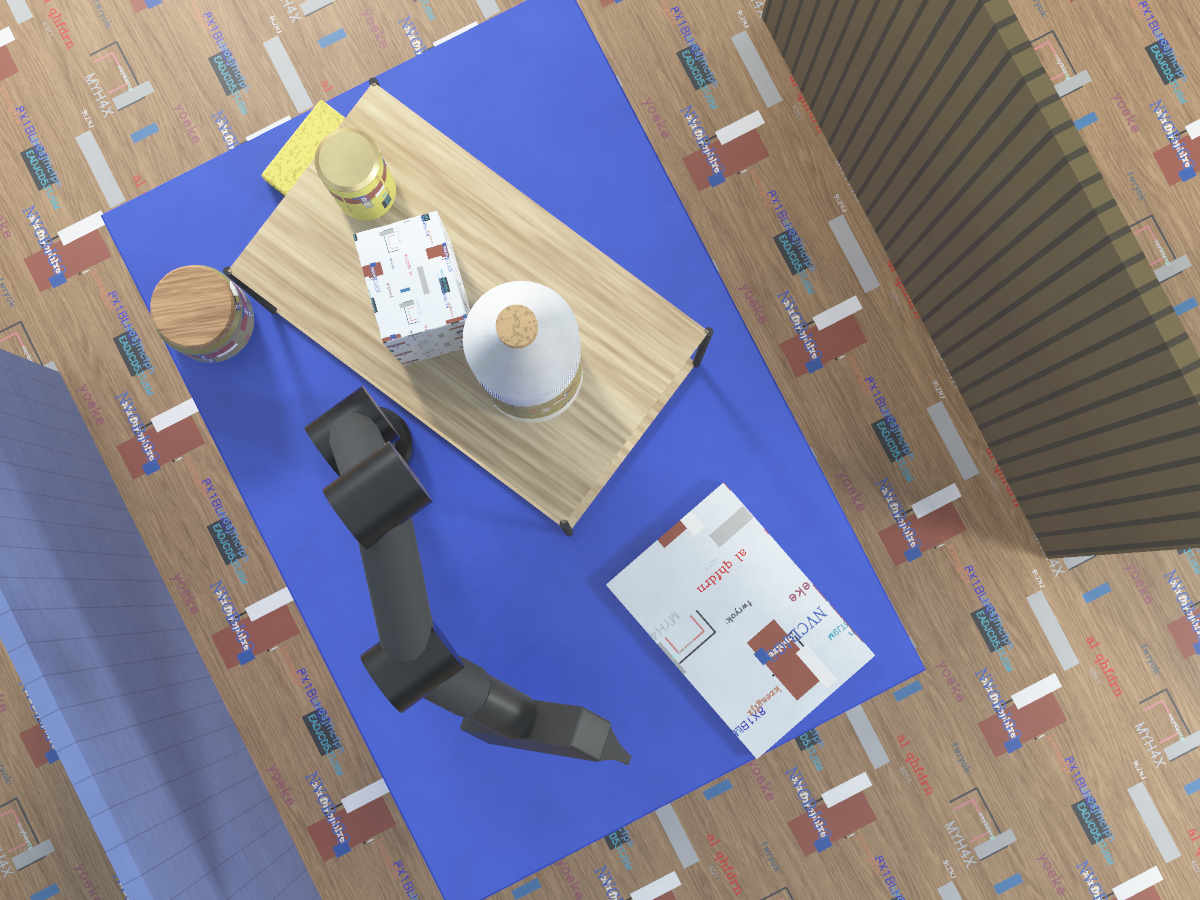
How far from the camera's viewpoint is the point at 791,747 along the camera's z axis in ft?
8.486

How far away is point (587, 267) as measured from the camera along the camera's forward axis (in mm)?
1768

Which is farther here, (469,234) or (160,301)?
(160,301)

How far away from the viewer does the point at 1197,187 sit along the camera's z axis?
2635mm

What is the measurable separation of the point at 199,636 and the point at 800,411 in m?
0.822

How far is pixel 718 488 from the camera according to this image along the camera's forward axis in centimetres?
199.2

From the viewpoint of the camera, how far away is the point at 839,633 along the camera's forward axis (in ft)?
6.501

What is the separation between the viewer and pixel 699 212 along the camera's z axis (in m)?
2.634

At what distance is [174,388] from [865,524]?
2.972ft

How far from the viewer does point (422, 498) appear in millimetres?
1564

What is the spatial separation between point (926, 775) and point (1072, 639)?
0.255 metres

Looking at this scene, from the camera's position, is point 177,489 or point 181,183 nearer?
point 181,183

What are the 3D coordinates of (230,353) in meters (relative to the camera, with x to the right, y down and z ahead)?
(-0.361, -0.094, 1.988)

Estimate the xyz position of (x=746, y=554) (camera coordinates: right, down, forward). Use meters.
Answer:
(0.143, 0.102, 1.987)

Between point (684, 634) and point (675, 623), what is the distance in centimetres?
1.4

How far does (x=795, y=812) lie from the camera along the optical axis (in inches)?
101.60

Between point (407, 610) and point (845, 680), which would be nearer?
point (407, 610)
